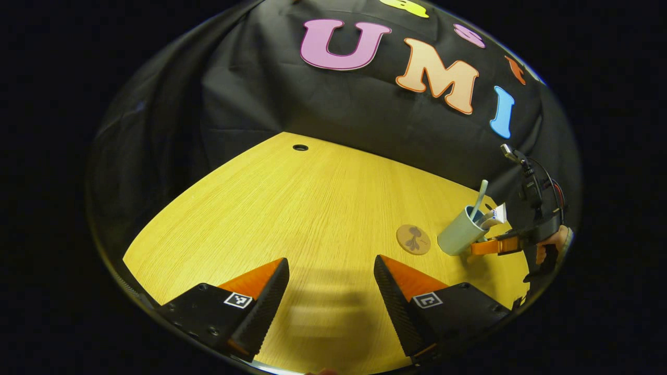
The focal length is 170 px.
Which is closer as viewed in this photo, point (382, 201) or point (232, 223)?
point (232, 223)

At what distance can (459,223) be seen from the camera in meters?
0.26

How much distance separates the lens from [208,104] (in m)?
0.46

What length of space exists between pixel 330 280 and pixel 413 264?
0.520 ft

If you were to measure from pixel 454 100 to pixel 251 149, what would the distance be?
751 millimetres

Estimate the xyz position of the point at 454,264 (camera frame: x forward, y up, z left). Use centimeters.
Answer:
(26.0, -18.0, -26.4)

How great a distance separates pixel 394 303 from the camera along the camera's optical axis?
79mm

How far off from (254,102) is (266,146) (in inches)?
8.56

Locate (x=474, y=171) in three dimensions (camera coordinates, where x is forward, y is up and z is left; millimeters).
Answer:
(555, 108, -646)

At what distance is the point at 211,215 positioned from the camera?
246 mm

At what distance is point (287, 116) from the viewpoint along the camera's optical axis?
55.8 centimetres

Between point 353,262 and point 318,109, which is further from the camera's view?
point 318,109

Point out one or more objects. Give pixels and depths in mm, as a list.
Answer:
- coaster [413,239]: 310 mm

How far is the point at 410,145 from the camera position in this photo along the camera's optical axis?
56.2cm

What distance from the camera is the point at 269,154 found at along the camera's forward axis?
0.47 m

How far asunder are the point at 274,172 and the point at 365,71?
18.39 inches

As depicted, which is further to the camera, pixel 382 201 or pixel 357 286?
pixel 382 201

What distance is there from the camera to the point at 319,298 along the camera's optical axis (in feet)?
0.60
